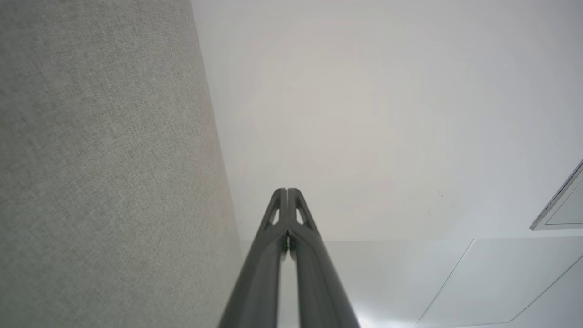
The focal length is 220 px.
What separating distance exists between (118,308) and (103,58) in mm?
192

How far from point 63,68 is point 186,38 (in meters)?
0.20

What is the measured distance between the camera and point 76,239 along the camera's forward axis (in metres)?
0.13

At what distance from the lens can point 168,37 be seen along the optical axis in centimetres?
24.7

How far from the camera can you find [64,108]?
0.13 m

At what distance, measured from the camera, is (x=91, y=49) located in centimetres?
14.8

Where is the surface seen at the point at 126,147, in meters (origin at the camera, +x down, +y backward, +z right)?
(-0.007, -0.177, -0.134)

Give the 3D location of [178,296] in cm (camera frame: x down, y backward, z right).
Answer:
(16.3, -25.0, -13.1)

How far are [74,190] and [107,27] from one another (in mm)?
123

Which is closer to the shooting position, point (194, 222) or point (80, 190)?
point (80, 190)

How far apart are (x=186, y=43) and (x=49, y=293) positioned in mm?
292

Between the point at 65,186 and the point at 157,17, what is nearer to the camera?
the point at 65,186

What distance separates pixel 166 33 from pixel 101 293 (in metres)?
0.25

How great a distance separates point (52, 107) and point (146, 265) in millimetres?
149

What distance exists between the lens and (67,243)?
12.9 centimetres

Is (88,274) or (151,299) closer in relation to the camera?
(88,274)

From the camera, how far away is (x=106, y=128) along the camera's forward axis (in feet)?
0.52

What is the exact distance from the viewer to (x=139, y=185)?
0.19 m

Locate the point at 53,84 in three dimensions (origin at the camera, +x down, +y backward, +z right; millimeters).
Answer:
(-42, -123, -140)

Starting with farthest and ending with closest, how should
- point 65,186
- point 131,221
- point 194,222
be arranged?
point 194,222 > point 131,221 > point 65,186

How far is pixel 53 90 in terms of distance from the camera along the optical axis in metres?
0.12

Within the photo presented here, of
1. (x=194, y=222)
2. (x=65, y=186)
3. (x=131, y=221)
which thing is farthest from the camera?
(x=194, y=222)

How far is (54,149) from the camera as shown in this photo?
12.3 cm
